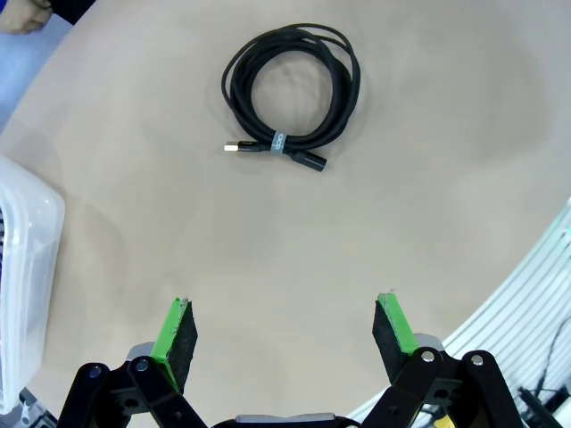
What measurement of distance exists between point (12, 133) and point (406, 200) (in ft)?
1.66

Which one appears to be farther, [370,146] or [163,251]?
[163,251]

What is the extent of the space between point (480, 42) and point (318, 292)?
0.34 meters

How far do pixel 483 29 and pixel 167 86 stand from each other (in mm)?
369

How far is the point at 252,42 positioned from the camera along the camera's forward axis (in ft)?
0.91

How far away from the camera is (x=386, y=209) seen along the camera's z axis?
319 mm

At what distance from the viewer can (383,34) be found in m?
0.29

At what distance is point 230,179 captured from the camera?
0.32 meters

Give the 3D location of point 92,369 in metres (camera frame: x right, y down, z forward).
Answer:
(-0.063, 0.049, 0.085)

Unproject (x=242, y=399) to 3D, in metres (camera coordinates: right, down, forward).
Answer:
(-0.053, 0.223, 0.359)

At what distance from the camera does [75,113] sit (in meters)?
0.31

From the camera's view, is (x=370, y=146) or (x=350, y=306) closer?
(x=370, y=146)

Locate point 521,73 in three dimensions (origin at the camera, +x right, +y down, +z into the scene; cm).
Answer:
(28.9, -17.8, 28.9)

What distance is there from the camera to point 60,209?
1.024ft

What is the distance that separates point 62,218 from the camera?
32.1 centimetres

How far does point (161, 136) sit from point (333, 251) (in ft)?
0.70

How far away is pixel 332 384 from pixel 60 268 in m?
0.37

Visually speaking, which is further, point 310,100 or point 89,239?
point 89,239

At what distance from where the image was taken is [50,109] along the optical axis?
30.9cm

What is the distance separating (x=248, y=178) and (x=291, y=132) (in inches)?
2.46

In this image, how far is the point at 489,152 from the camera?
12.05 inches
